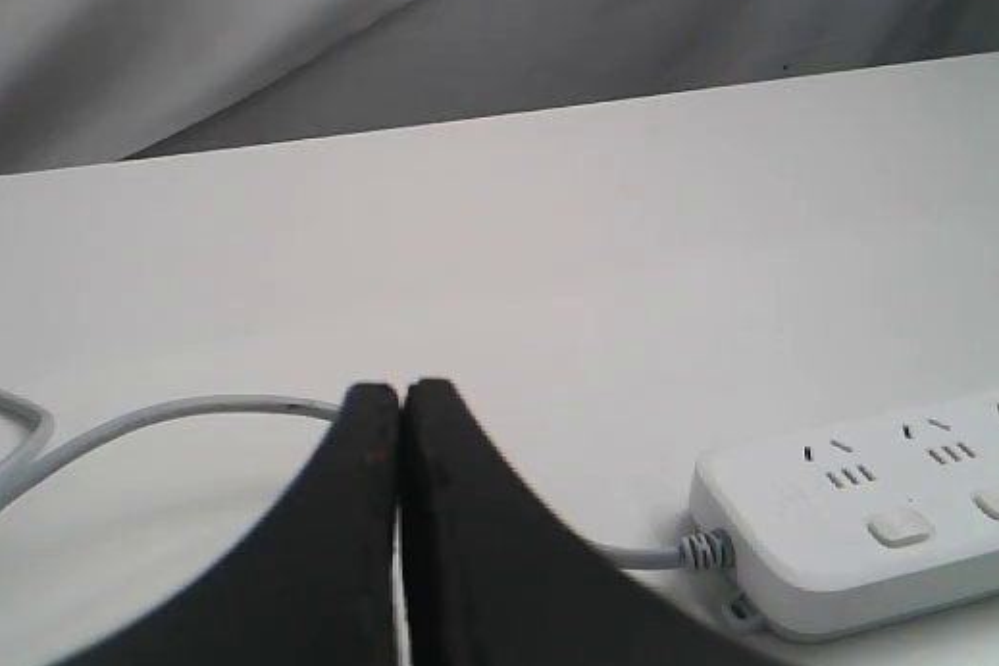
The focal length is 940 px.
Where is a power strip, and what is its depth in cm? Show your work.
Location: (870, 522)
Edge pixels: (846, 424), (887, 622)
Size in pixels = sqrt((887 - 846)^2 + (622 - 424)^2) = 202 px
Real size ≈ 7.3 cm
Distance = focal length * real size / size in pixels = 940 * 7.3 / 202 = 34.0 cm
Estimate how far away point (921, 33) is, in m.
1.143
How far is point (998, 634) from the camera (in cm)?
31.4
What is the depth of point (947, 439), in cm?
35.3
